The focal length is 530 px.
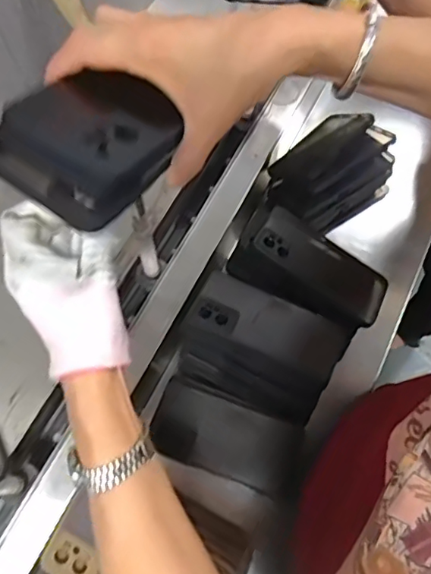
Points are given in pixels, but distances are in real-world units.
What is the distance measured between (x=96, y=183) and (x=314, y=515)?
1.070ft

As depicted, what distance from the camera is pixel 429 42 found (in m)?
0.297

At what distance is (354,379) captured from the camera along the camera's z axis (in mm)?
1204

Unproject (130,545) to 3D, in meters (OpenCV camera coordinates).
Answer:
(-0.049, 0.151, 0.325)

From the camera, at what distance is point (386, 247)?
3.475 feet

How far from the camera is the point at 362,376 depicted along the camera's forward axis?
1.204m

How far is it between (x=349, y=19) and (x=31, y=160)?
19.7 centimetres

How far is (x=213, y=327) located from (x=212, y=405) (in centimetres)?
9.9

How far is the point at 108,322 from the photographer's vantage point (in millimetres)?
357

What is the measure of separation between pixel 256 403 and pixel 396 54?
1.379 feet

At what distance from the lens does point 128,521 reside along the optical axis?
0.328m

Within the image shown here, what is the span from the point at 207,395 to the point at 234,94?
391 millimetres

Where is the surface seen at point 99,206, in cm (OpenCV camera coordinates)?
(-6.3, -4.4, 29.0)

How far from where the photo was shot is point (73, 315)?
35.0 centimetres

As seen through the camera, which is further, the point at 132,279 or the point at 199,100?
the point at 132,279

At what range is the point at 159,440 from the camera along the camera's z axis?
601 millimetres

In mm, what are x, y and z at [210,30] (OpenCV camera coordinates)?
(-3, -141, 287)

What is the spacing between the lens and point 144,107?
0.319 m

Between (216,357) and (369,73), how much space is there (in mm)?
377

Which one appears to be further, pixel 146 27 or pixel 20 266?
pixel 20 266

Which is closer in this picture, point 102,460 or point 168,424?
point 102,460

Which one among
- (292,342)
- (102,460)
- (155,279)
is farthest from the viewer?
(155,279)

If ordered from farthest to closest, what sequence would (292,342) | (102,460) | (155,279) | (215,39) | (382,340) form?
(382,340) > (155,279) > (292,342) > (102,460) > (215,39)
